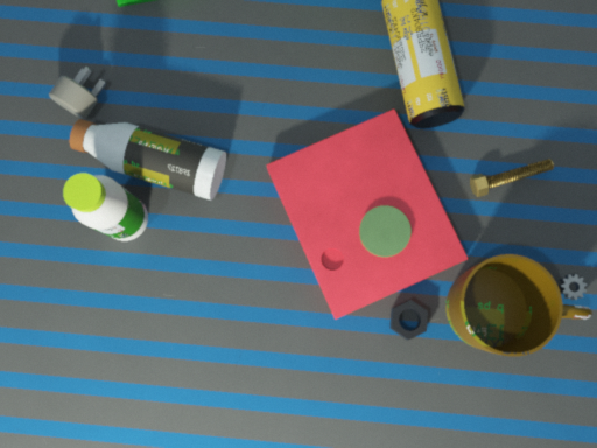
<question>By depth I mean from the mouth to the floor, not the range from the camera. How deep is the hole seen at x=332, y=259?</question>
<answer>About 6 millimetres</answer>
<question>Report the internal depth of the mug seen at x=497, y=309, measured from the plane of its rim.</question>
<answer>About 75 millimetres</answer>
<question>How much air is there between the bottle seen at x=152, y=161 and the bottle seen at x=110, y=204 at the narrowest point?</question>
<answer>About 16 millimetres</answer>
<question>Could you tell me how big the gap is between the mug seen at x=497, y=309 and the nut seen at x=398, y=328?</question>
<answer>About 19 millimetres</answer>
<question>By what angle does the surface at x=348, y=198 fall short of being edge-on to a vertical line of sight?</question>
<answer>About 90 deg</answer>
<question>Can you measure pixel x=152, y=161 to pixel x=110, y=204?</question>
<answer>About 79 millimetres</answer>
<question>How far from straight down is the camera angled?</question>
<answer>About 9 deg</answer>
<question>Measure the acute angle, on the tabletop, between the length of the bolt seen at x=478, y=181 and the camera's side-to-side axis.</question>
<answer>About 16 deg</answer>
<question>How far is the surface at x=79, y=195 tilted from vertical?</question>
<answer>About 90 deg</answer>
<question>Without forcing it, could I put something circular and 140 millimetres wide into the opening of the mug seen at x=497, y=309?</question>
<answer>No</answer>
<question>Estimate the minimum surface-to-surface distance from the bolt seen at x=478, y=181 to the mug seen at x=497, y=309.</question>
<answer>About 66 millimetres</answer>
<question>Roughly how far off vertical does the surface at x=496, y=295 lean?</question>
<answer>About 90 deg</answer>
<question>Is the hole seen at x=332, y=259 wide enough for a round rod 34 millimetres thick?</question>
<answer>No</answer>
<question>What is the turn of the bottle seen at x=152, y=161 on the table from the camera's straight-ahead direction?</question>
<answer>About 69 deg</answer>
